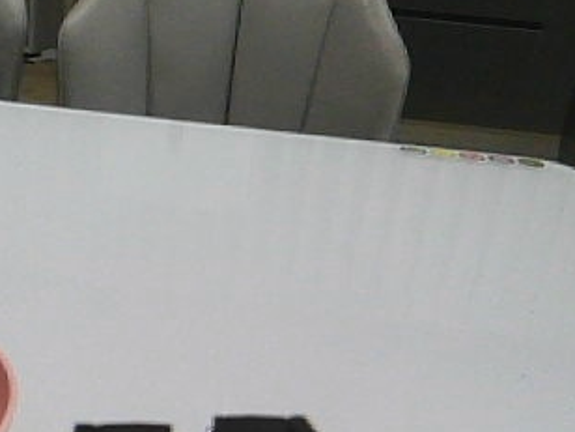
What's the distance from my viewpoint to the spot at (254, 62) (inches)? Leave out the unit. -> 51.3
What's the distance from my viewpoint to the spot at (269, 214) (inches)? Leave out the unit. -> 27.9
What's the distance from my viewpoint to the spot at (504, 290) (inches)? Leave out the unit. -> 25.1
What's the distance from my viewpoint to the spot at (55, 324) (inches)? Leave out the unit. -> 20.1
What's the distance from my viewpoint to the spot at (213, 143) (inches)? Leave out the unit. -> 33.5
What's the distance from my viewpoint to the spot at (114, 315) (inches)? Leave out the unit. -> 20.9
